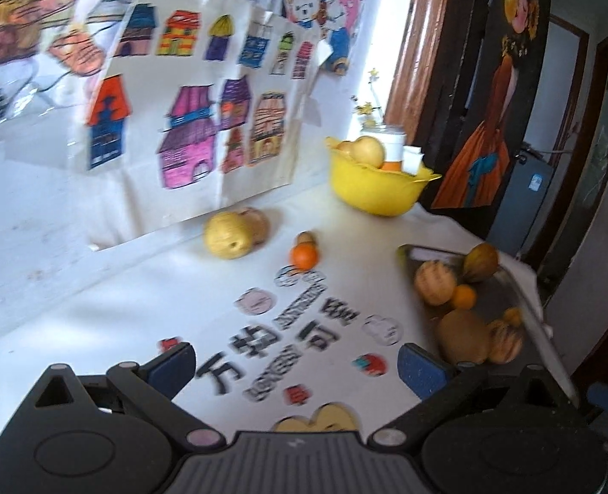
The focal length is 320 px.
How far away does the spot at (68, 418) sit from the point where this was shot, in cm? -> The spot at (68, 418) sits about 5.1 cm away.
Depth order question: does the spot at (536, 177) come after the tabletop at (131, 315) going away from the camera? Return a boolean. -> True
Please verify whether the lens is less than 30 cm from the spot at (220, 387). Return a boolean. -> True
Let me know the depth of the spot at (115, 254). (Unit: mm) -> It's about 286 mm away.
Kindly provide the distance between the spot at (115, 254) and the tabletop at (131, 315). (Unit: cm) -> Roughly 7.4 cm in a straight line.
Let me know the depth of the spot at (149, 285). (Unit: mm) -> Approximately 290 mm.
